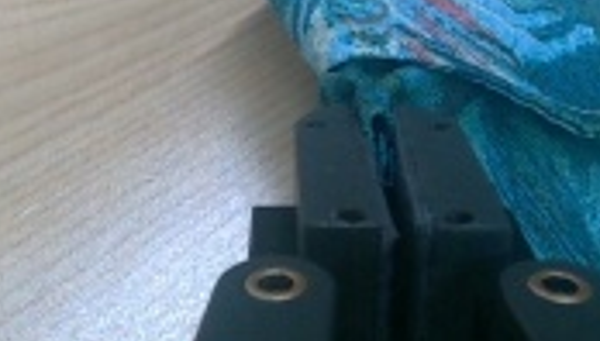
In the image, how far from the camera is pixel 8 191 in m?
0.134

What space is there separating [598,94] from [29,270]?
10.0 centimetres

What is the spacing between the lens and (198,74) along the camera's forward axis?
0.491 feet

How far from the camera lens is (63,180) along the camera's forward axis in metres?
0.136

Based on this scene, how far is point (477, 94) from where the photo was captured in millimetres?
125

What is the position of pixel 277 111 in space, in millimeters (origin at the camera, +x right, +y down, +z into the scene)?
(-4, -12, 147)

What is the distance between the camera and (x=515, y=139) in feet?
0.408

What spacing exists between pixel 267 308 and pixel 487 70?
0.208 ft

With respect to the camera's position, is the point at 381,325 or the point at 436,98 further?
the point at 436,98

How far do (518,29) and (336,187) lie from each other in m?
0.064

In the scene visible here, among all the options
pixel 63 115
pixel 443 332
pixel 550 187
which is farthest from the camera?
pixel 63 115

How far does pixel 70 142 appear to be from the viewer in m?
0.140

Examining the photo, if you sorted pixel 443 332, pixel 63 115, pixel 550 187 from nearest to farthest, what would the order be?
pixel 443 332, pixel 550 187, pixel 63 115

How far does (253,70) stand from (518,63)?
53mm

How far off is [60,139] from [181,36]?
3.3 centimetres

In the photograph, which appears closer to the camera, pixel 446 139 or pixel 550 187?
pixel 446 139

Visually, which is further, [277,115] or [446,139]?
[277,115]

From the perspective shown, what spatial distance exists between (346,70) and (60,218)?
0.190 feet

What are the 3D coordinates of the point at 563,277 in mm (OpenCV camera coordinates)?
(26, 10, 73)

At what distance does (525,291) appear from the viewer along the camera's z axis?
7.1 cm

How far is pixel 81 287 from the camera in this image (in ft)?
0.418

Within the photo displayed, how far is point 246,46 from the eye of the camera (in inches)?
6.06

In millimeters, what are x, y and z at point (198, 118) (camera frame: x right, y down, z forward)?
(-20, -10, 145)
